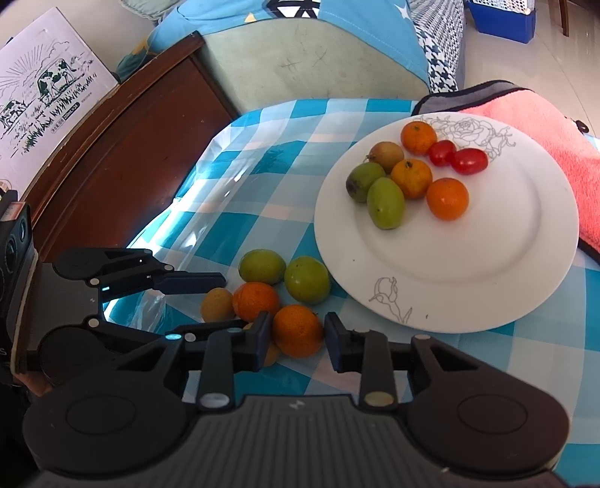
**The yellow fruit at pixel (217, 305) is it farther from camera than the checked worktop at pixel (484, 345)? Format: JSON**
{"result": true}

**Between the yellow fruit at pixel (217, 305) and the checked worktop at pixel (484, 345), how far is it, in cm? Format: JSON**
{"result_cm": 18.0}

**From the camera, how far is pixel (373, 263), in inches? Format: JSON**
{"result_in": 6.9}

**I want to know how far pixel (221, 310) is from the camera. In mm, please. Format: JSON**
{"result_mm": 197}

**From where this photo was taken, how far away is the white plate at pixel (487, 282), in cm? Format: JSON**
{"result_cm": 13.4}

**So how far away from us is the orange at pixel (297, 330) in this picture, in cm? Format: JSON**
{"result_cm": 15.1}

